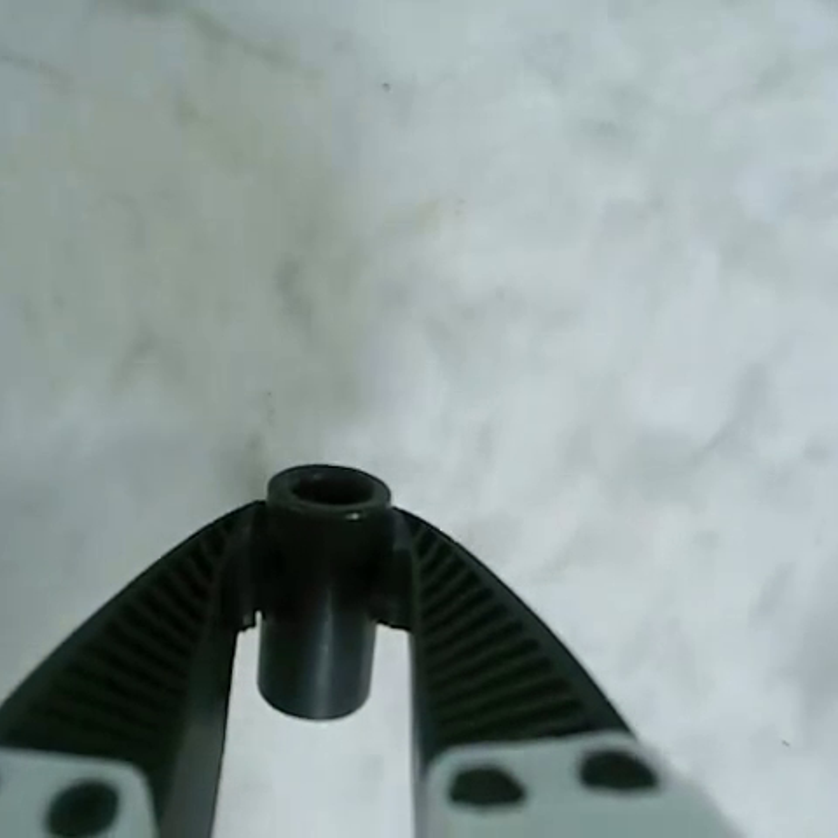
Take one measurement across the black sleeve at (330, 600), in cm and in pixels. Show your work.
Physical size ≈ 4.0 cm
Endpoints: (330, 467), (330, 720)
Size in the image = 720 - 467 = 253 px
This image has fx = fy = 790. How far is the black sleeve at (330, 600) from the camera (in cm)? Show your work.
Distance = focal length × physical size / size in the image = 790 × 4.0 / 253 = 12.5 cm
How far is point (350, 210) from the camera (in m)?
0.132
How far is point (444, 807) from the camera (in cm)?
7.2
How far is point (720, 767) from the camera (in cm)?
15.3
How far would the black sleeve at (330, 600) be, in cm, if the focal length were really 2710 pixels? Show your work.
Distance = focal length × physical size / size in the image = 2710 × 4.0 / 253 = 42.8 cm
